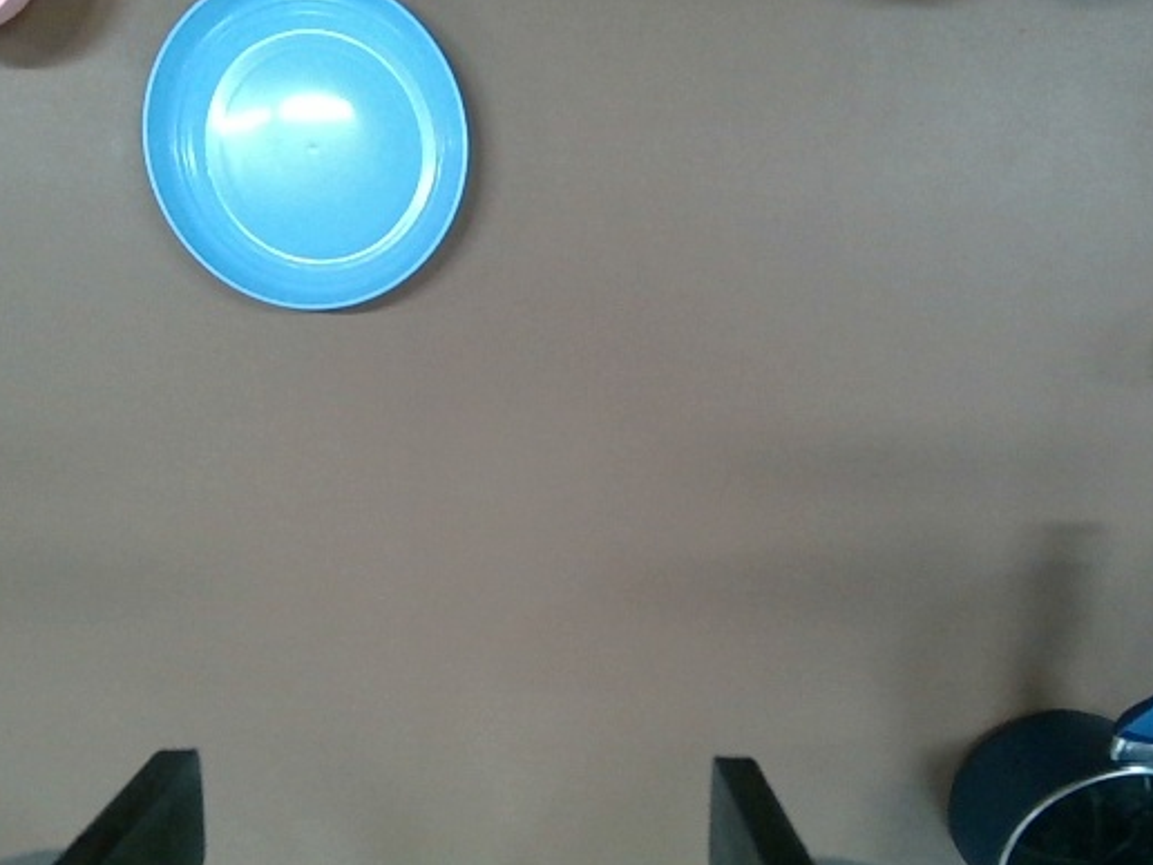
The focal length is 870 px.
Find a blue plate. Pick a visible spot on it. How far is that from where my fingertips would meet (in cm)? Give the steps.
Where the fingertips would meet: at (464, 776), depth ≈ 16.4 cm
Blue plate: at (305, 117), depth ≈ 54.0 cm
Forward = object depth − fingertip depth = 54.0 − 16.4 = 37.6 cm
Right of the fingertips ≈ -12.5 cm
Down from the fingertips ≈ -27.6 cm
Distance = √(forward² + right² + down²) = √(37.6² + (-12.5)² + (-27.6)²) = 48.3 cm
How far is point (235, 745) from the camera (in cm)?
66.0
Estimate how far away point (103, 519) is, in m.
0.615
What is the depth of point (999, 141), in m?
0.545
